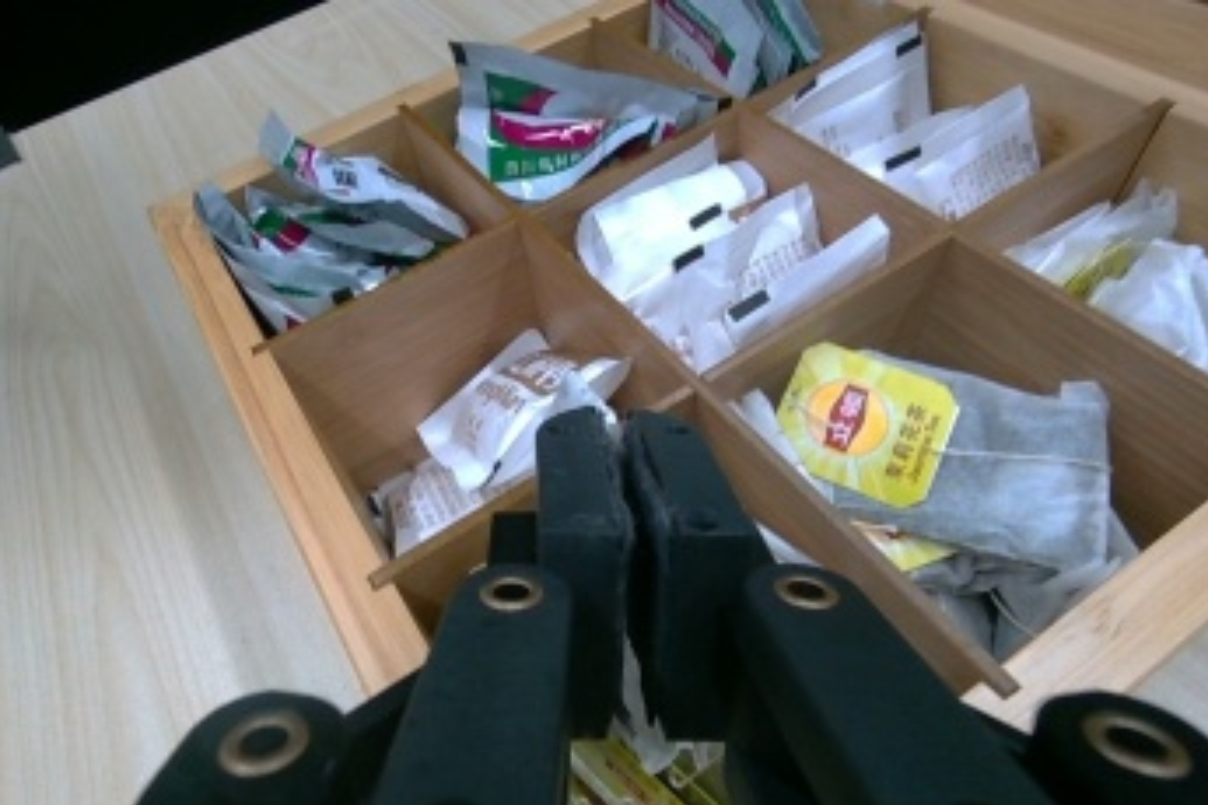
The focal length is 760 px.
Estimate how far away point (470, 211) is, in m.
0.21
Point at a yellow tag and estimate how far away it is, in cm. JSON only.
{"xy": [870, 414], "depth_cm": 15.2}
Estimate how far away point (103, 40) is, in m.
0.66
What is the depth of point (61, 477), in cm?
26.0
